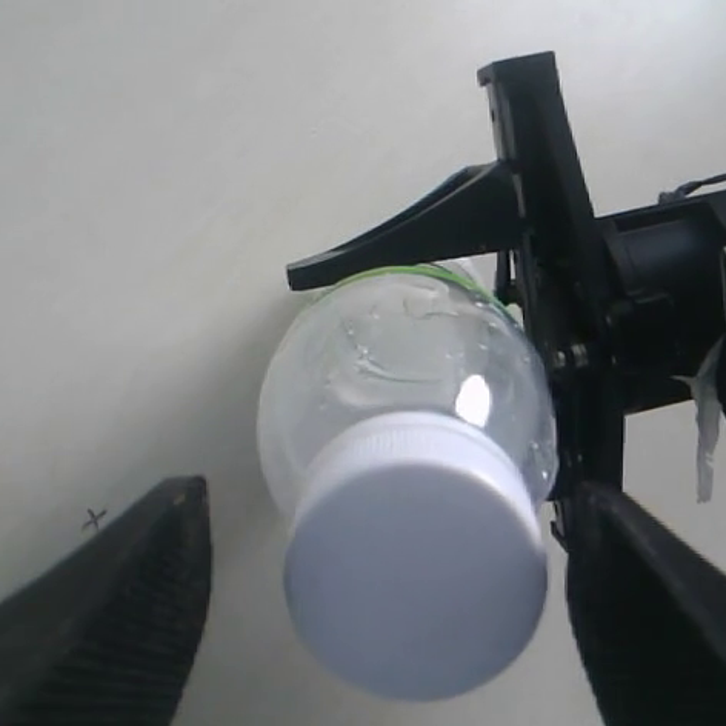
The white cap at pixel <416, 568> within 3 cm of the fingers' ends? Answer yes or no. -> Yes.
